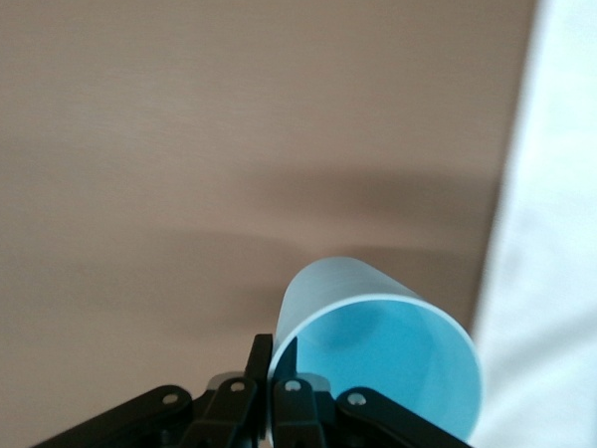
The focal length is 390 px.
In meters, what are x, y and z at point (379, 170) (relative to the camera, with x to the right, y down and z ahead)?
(0.051, -0.034, 0.244)

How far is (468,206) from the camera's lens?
0.25 metres

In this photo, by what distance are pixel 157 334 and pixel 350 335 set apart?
132 mm

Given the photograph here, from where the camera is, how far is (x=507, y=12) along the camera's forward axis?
228 millimetres

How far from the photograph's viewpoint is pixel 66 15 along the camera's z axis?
0.761 feet

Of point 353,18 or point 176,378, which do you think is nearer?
point 353,18

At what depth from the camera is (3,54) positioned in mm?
236

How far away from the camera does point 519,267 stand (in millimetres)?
253

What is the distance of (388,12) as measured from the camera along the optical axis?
229 millimetres

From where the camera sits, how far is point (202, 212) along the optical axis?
0.818 feet

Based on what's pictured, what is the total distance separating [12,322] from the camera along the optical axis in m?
0.26

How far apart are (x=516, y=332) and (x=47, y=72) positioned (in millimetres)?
347

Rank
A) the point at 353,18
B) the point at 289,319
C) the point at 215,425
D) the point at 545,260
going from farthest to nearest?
1. the point at 545,260
2. the point at 353,18
3. the point at 289,319
4. the point at 215,425

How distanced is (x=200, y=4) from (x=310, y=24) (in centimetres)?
6.7

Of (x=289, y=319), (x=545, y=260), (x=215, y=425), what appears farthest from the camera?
(x=545, y=260)

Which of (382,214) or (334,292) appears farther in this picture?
(382,214)

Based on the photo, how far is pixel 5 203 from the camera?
0.820 ft

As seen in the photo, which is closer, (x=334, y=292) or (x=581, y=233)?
(x=334, y=292)

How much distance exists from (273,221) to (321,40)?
0.12 m

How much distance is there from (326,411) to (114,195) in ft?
0.66

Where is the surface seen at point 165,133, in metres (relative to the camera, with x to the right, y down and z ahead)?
(-0.083, -0.057, 0.242)

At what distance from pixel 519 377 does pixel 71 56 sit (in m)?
0.36

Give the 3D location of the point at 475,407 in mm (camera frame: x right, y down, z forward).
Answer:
(65, 68, 141)
